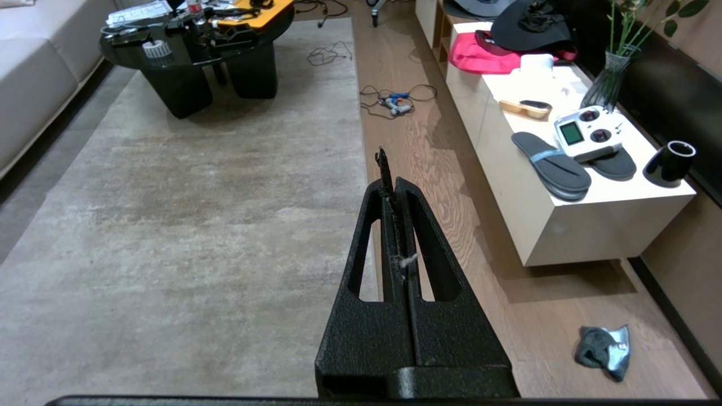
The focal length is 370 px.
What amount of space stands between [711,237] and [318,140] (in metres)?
1.45

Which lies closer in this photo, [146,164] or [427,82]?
[146,164]

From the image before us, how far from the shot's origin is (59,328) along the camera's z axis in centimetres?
117.7

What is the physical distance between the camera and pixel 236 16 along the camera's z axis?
1707 millimetres

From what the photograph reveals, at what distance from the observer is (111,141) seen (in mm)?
1810

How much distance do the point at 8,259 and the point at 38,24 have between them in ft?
4.22

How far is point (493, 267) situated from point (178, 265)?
1126 millimetres

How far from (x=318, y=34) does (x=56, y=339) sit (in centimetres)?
224.8

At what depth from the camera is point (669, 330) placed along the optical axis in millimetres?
1086

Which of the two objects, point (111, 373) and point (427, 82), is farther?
point (427, 82)

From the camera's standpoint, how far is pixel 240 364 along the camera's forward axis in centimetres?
108.1

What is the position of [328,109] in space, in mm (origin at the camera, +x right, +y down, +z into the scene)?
(-172, -536, 1926)

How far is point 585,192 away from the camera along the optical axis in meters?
0.93

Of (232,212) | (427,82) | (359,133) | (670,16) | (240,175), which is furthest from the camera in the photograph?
(427,82)

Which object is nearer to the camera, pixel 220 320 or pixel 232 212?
pixel 220 320

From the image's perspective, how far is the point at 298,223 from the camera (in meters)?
1.43

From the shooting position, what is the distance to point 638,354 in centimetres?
104.3

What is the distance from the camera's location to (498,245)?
1.32 metres

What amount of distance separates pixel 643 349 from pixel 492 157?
0.74 metres

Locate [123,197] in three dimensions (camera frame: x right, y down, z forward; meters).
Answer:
(-1.020, -0.059, 1.550)

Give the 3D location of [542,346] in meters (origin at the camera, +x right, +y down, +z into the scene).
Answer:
(0.539, 0.404, 1.072)

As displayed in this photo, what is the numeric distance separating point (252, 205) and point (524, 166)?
40.49 inches

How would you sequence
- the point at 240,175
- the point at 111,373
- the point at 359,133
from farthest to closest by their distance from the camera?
the point at 359,133, the point at 240,175, the point at 111,373
